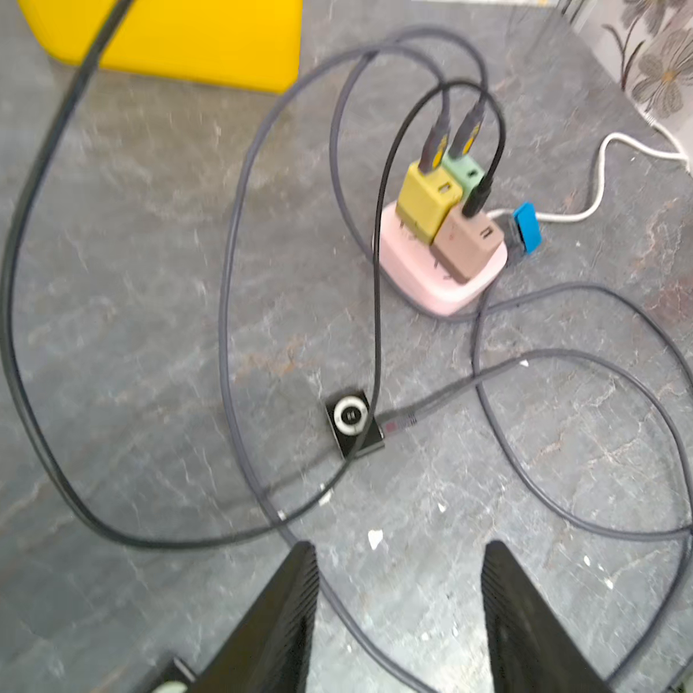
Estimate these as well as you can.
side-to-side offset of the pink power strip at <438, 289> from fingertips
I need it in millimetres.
right by 33
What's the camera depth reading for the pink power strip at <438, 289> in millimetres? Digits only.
297
